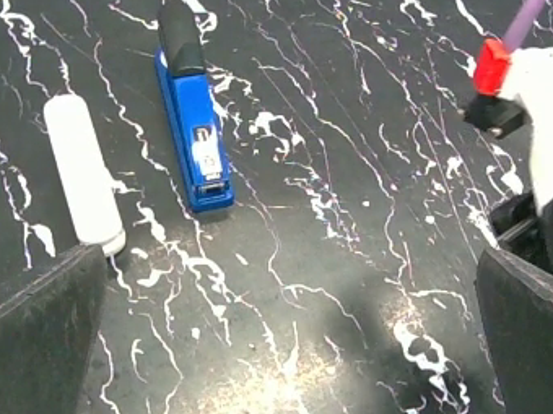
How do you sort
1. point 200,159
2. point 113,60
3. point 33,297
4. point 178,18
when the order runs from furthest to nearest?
point 113,60
point 178,18
point 200,159
point 33,297

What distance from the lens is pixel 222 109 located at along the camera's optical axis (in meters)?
0.499

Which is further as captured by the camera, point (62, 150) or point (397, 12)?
point (397, 12)

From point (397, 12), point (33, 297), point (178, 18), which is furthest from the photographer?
point (397, 12)

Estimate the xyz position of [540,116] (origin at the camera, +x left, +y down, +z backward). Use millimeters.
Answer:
(-108, -37, -255)

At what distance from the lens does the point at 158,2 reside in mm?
543

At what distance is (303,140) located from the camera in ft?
1.619

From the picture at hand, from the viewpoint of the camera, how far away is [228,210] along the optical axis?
0.460m

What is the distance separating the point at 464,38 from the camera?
1.831 feet

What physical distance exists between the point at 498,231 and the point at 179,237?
0.230 meters

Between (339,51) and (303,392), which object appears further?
(339,51)

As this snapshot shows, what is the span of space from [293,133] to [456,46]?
178 millimetres

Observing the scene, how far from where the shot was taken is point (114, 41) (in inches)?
20.48

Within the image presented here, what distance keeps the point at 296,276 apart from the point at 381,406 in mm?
101

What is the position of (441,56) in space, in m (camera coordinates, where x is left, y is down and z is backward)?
(-0.144, -0.132, -0.547)

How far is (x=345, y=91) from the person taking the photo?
51.9 centimetres

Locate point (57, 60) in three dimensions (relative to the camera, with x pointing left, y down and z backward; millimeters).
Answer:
(173, -116, -506)

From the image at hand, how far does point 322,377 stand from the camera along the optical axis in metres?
0.413

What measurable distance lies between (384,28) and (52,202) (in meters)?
0.313

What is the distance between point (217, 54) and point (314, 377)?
0.271 m

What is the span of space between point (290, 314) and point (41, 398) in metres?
0.320

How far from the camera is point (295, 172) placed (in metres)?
0.480

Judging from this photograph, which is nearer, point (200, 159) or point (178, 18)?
point (200, 159)
